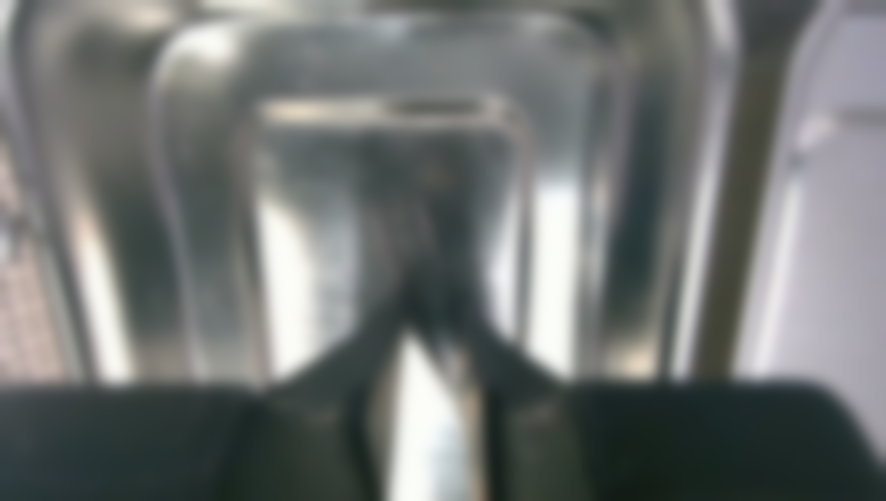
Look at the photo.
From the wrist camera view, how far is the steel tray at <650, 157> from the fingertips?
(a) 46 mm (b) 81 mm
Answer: (b) 81 mm
